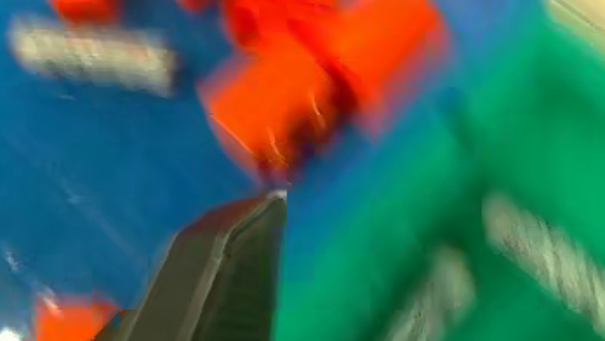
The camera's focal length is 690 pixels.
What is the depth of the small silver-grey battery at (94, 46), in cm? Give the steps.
Real size ~ 1.8 cm
Endpoints: (88, 81), (98, 26)
Size in the image = sqrt((98 - 88)**2 + (81 - 26)**2) = 56 px
Distance = focal length * real size / size in the image = 690 * 1.8 / 56 = 22.2 cm
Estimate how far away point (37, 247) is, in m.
0.196
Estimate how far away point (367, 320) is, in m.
0.177
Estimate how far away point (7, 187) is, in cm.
20.3
